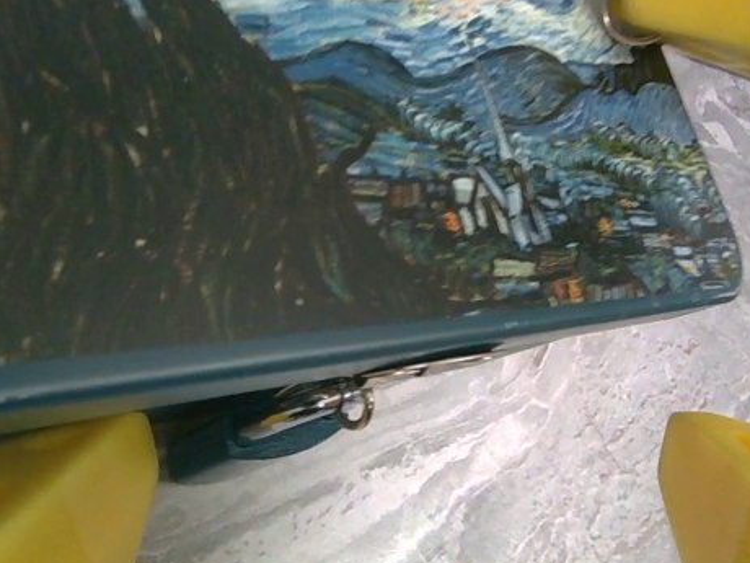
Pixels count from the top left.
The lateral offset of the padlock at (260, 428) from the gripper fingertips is 2 centimeters to the left.
